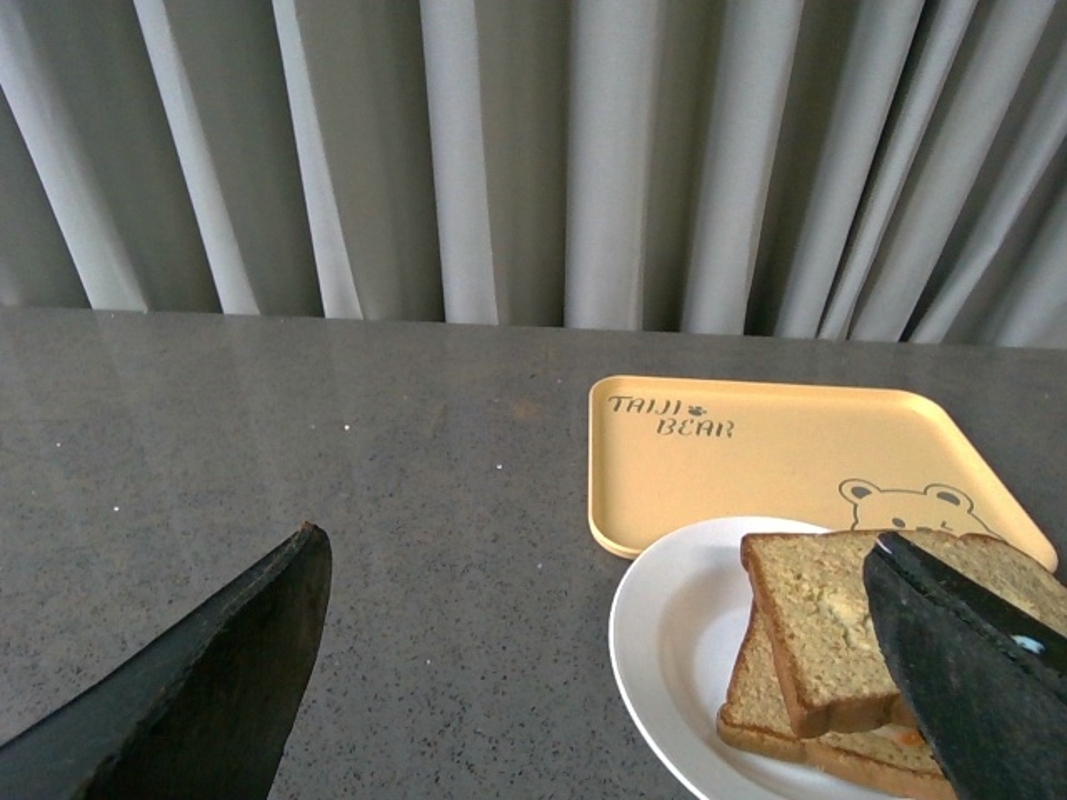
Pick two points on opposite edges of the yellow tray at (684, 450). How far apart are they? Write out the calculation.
Physical size: about 30.2 cm
Edge pixels: (588, 466), (995, 477)
Apparent size = sqrt((995 - 588)^2 + (477 - 466)^2) = 407 px
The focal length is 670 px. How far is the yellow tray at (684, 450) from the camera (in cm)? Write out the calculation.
Depth = focal length * physical size / apparent size = 670 * 30.2 / 407 = 49.7 cm
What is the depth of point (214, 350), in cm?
68.5
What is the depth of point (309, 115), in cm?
57.7
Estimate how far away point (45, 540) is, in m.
0.447
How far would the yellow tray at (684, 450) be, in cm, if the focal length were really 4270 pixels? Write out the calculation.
Depth = focal length * physical size / apparent size = 4270 * 30.2 / 407 = 316.8 cm
